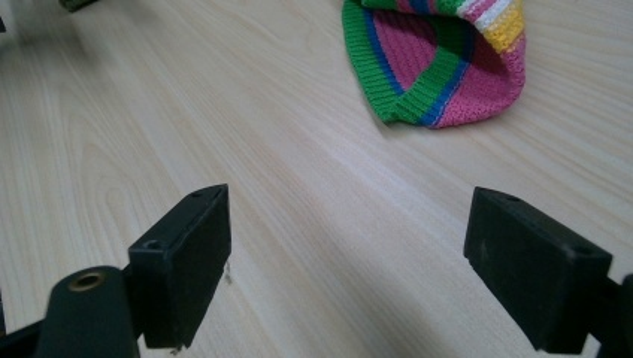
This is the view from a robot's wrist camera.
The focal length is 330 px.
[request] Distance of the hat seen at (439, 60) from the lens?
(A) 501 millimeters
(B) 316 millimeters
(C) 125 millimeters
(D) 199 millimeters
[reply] (D) 199 millimeters
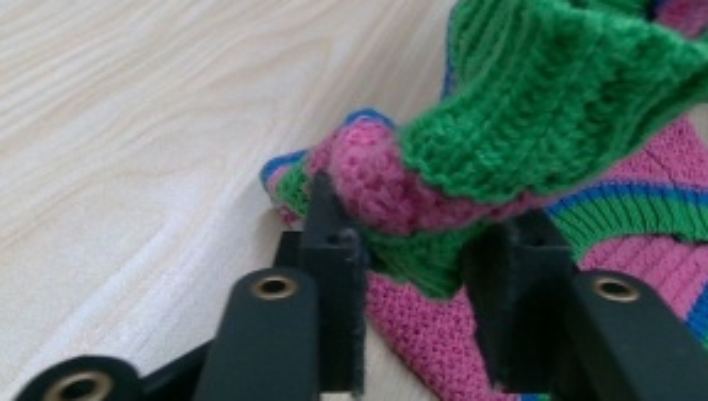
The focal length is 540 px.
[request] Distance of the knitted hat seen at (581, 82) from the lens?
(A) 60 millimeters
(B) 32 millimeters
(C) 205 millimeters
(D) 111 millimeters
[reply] (A) 60 millimeters
